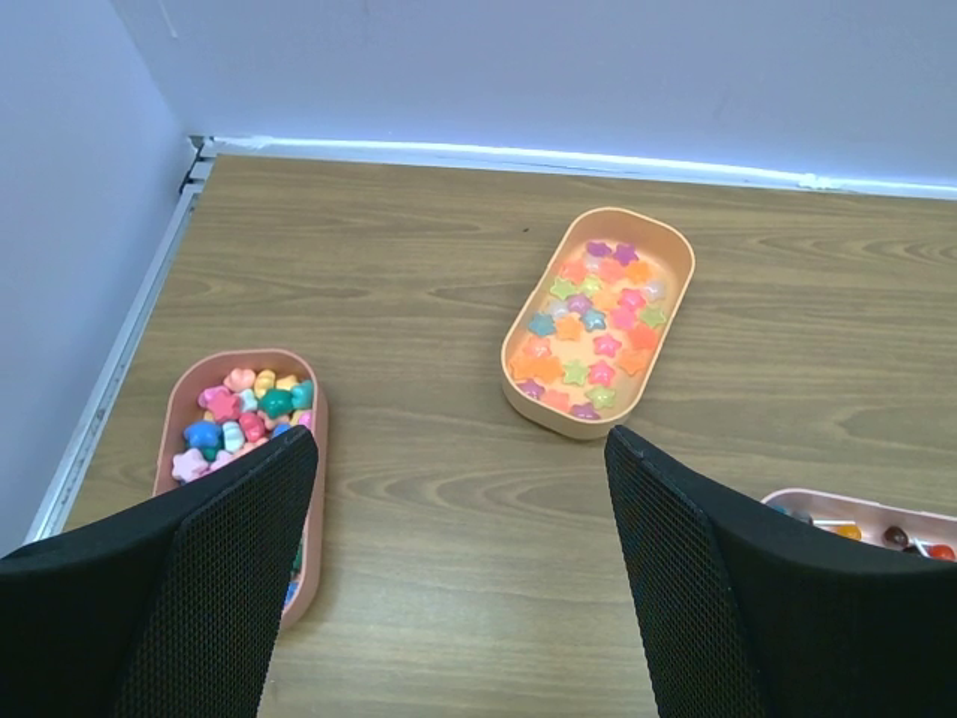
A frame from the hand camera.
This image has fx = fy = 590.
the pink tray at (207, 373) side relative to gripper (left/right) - left
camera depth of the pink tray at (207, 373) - 0.418 m
